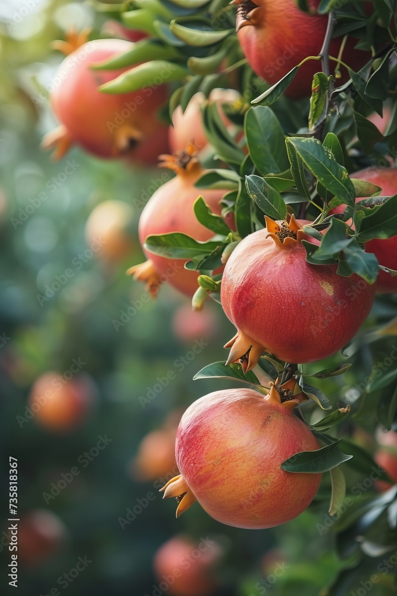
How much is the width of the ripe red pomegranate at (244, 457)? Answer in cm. 7.6 centimetres
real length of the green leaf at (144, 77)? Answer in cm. 6.0 centimetres
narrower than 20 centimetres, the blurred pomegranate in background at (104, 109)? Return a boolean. true
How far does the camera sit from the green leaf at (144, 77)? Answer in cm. 63.8 centimetres
